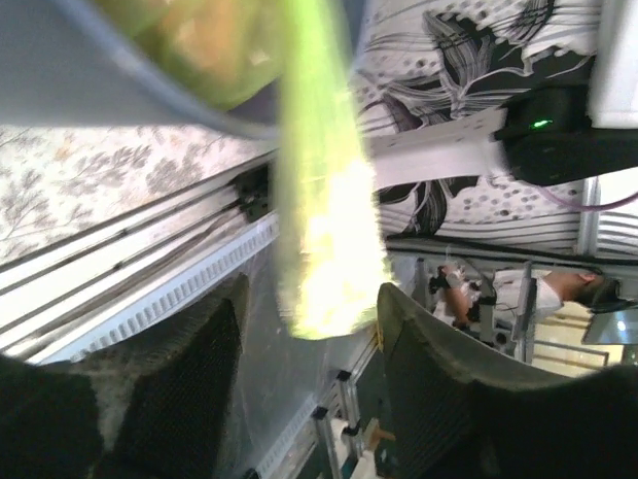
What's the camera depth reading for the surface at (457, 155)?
49 centimetres
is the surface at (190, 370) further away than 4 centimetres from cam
Yep
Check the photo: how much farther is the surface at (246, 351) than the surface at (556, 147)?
23 centimetres
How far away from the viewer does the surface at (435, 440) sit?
8 centimetres
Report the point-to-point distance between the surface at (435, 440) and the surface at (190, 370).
5 centimetres
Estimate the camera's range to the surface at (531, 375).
7 centimetres
